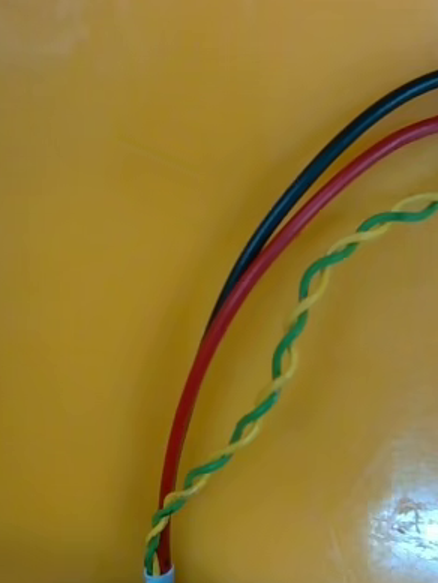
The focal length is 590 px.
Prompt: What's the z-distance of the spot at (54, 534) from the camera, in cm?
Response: Depth: 9.1 centimeters.

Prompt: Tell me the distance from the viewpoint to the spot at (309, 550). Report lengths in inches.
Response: 3.7 inches, roughly.

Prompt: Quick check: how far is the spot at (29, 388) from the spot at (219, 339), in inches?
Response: Just about 1.1 inches.

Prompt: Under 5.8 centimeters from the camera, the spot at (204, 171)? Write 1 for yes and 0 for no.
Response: 0

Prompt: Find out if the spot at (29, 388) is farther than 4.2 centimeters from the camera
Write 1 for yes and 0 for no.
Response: 1

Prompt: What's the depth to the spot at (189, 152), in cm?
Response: The camera is 7.4 centimeters from the spot at (189, 152).

